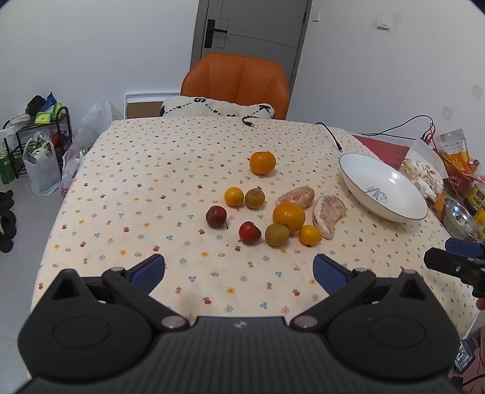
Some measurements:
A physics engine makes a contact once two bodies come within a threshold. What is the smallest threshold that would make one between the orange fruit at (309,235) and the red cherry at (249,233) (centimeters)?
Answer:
5
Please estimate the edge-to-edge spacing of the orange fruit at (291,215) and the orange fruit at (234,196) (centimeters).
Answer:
4
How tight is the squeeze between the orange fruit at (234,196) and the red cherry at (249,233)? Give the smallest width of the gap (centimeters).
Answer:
5
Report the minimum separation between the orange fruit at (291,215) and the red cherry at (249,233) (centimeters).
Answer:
3
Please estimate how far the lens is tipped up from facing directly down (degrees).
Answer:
52
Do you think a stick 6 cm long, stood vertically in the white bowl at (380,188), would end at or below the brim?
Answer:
no
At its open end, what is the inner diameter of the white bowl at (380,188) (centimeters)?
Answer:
20
